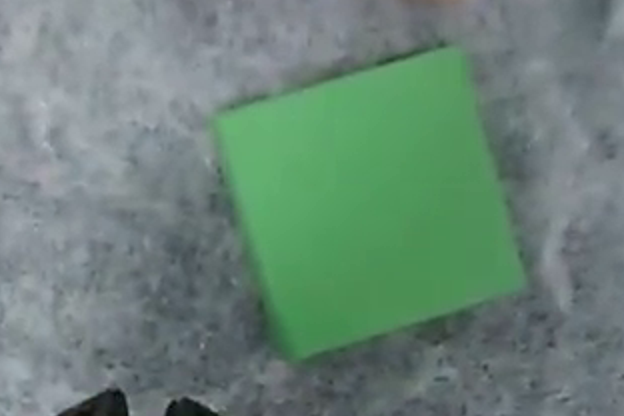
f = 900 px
| breadth of the green square | 0.035 metres. |
| the green square depth (from camera) | 0.123 metres. |
